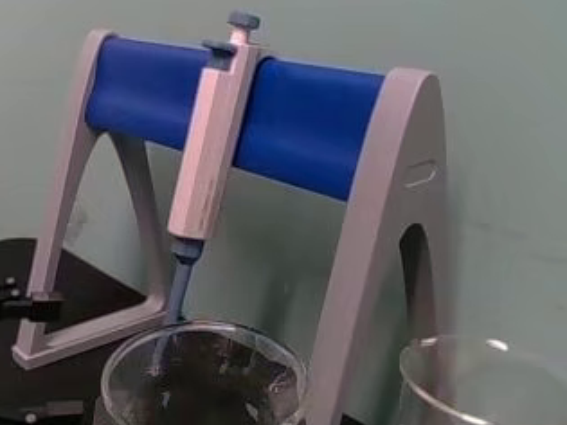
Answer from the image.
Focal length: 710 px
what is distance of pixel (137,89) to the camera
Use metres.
0.494
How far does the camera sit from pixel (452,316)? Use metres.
0.479
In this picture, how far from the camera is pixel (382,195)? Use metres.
0.361
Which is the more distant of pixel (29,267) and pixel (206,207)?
pixel (29,267)
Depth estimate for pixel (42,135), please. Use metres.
0.799
